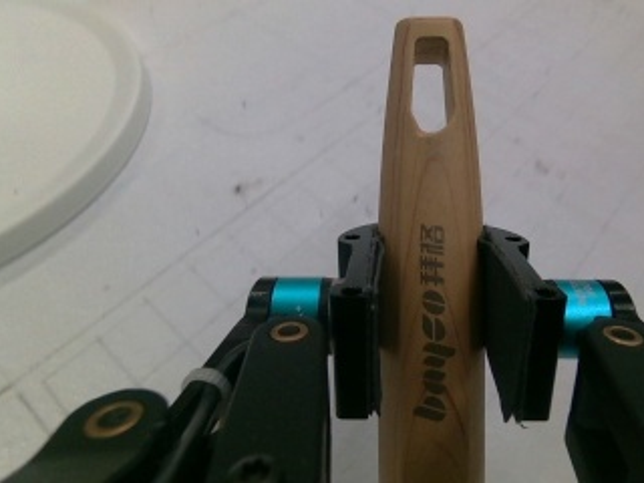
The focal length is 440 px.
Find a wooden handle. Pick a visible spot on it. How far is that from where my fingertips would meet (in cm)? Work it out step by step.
Where the fingertips would meet: pixel (423, 270), depth ≈ 11.4 cm
Wooden handle: pixel (429, 224), depth ≈ 9.2 cm
Ahead = object depth - fingertip depth = 9.2 - 11.4 = -2.2 cm
Right of the fingertips ≈ -0.1 cm
Down from the fingertips ≈ -1.1 cm
Distance = √(ahead² + right² + down²) = √((-2.2)² + (-0.1)² + (-1.1)²) = 2.5 cm
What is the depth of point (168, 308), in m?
0.164
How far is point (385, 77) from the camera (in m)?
0.250
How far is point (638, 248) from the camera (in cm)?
19.6
